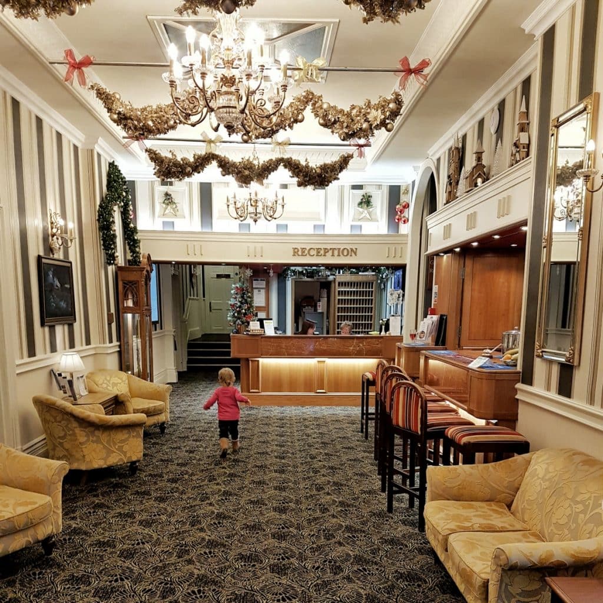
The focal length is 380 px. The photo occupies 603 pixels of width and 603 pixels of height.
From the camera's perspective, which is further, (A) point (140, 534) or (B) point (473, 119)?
(B) point (473, 119)

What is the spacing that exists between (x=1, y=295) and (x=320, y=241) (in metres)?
4.82

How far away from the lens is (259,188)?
644 centimetres

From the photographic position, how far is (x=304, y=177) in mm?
4082

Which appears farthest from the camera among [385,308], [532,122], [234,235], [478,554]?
[385,308]

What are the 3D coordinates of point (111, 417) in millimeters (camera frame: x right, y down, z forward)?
(-1811, 1105, 3578)

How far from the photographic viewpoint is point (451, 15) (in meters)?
3.12

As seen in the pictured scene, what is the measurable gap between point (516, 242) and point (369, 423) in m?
3.15

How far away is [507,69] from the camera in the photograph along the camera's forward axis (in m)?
3.41

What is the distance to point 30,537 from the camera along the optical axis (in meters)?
2.45

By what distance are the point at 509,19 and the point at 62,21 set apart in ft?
12.4

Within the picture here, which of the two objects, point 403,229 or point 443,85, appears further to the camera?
point 403,229

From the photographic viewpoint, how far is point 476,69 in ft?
11.2

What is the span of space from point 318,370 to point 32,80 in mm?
5247

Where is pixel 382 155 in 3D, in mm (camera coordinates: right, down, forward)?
(1237, -2226, 5750)

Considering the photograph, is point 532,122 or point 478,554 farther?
point 532,122

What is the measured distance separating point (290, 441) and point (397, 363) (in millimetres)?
1847

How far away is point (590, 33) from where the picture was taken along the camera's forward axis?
238 cm

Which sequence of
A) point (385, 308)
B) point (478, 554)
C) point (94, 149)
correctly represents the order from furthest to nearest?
1. point (385, 308)
2. point (94, 149)
3. point (478, 554)

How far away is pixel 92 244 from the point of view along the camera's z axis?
5.22 metres

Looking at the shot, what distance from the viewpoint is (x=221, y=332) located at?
43.4 ft

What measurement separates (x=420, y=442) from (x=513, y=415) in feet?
2.59

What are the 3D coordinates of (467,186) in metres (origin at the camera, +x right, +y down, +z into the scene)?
(1.89, -1.31, 4.30)
